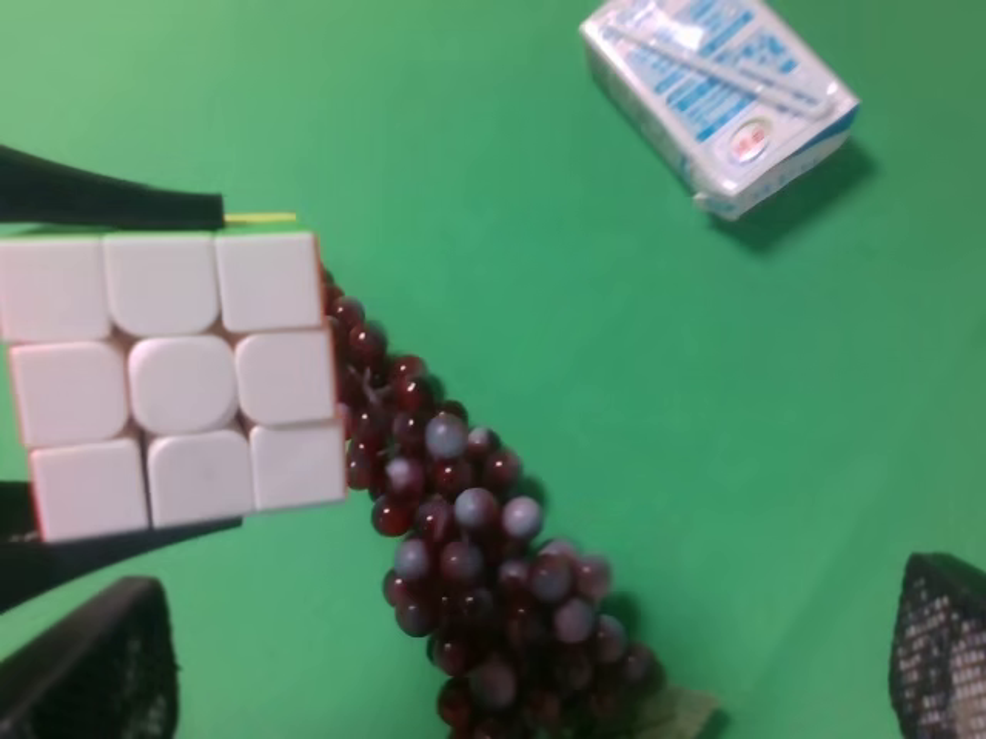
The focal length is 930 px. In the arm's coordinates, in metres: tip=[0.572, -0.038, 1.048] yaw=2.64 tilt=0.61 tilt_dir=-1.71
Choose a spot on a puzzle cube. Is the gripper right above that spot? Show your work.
Puzzle cube: at (171, 377)
Spot straight below the gripper: (664, 562)
Offset right in the picture ≈ -0.073 m
Offset up in the picture ≈ 0.040 m
Picture right, in the arm's axes = (cos(yaw), sin(yaw)) = (cos(2.64), sin(2.64)) = (-0.877, 0.481)
Picture up, in the arm's axes = (-sin(yaw), cos(yaw)) = (-0.481, -0.877)
Move = offset right × picture right + offset up × picture up = -0.073 × (-0.877, 0.481) + 0.040 × (-0.481, -0.877) = (0.045, -0.070) m
New position = tip + move = (0.572, -0.038) + (0.045, -0.070) = (0.617, -0.108) m
Length of the move = √(0.045² + (-0.070)²) = 0.083 m
Lined up (within 0.02 m)? 0.083 ≥ 0.02, so no
